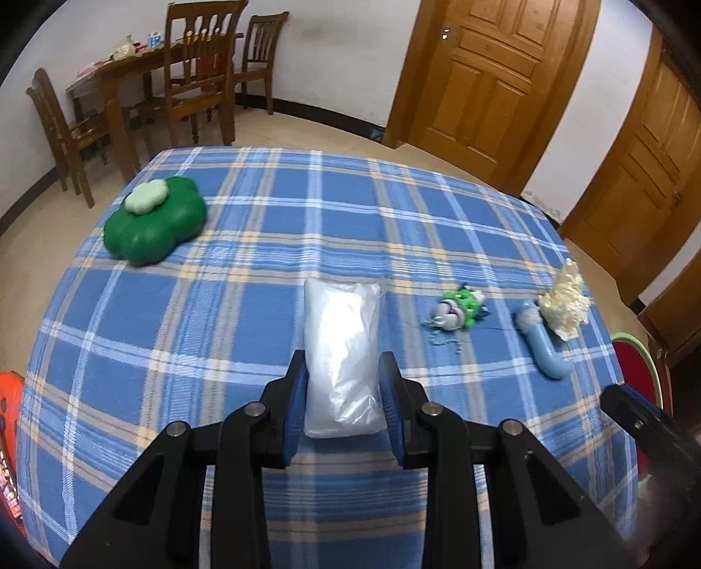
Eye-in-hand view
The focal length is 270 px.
<question>please estimate depth for point (444,270)</question>
<answer>8 inches</answer>
<question>How much distance separates the camera from point (387,498)?</question>
<answer>4 inches</answer>
<question>Identify whichever of point (322,333) and point (414,335) lies farther from the camera.</question>
<answer>point (414,335)</answer>
<question>Distance of point (183,138) from the lens?</question>
<answer>54 inches</answer>
<question>I need the actual distance from point (387,498) to point (414,335), not the on-screen one.</question>
<answer>4 inches</answer>
<question>Not the pixel distance, the real one: how far is point (444,270) from point (183,138)?</question>
<answer>77 inches</answer>
